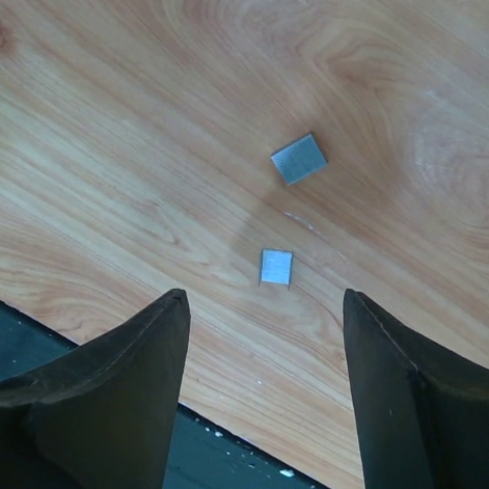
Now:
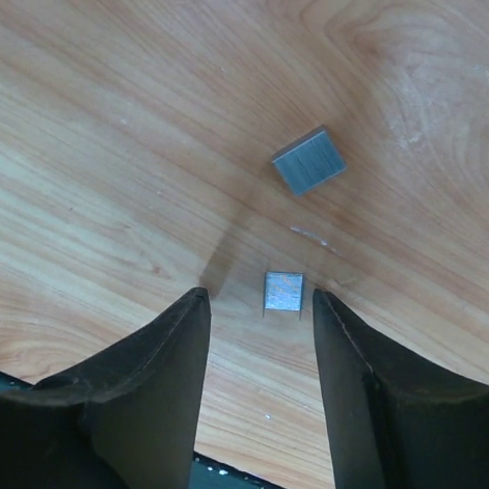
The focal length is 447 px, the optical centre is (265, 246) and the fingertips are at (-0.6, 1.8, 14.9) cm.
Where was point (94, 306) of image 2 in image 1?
[124, 270]
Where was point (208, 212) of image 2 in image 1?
[220, 196]
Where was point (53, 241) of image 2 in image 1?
[97, 213]
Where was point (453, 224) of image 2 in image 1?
[413, 217]
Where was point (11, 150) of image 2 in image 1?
[76, 138]
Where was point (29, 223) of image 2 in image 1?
[81, 197]
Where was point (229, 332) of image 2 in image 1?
[230, 300]
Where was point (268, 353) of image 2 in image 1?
[261, 321]
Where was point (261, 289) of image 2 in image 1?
[258, 263]
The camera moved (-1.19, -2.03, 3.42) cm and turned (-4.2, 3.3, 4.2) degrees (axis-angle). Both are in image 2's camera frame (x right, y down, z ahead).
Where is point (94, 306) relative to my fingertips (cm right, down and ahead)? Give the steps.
In image 1: (124, 270)
Lens distortion: small
With the camera's turn undone = (124, 270) rotated by (4.2, -3.3, -4.2) degrees = (96, 249)
Shift in y = 249 - 306 = -57 px
Pixels from centre = 249 - 246 = 3 px
Depth = (focal length * move down - pixels from centre * move ahead) / shift = (447 * (-2.03) - 3 * 3.42) / (-57) = (-907.41 - 10.26) / (-57) = -917.67 / (-57) = 16.1 cm
Right of the camera = (x - centre x) * depth / focal length = (94 - 265) * 16.1 / 447 = -6.2 cm
Down from the camera = (y - centre y) * depth / focal length = (306 - 246) * 16.1 / 447 = 2.2 cm
From the fingertips = (right, down, depth) - fingertips = (-6.2, 2.2, 16.1) - (-0.6, 1.8, 14.9) = (-5.6, 0.4, 1.2) cm
Between the fingers? no
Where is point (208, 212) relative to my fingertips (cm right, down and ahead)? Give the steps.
In image 1: (220, 196)
Lens distortion: small
With the camera's turn undone = (220, 196) rotated by (4.2, -3.3, -4.2) degrees = (188, 166)
Shift in y = 166 - 212 = -46 px
Pixels from centre = 166 - 246 = -80 px
Depth = (focal length * move down - pixels from centre * move ahead) / shift = (447 * (-2.03) - (-80) * 3.42) / (-46) = (-907.41 - (-273.6)) / (-46) = -633.81 / (-46) = 13.8 cm
Right of the camera = (x - centre x) * depth / focal length = (208 - 265) * 13.8 / 447 = -1.8 cm
Down from the camera = (y - centre y) * depth / focal length = (212 - 246) * 13.8 / 447 = -1.0 cm
From the fingertips = (right, down, depth) - fingertips = (-1.8, -1.0, 13.8) - (-0.6, 1.8, 14.9) = (-1.2, -2.8, -1.1) cm
Between the fingers? no
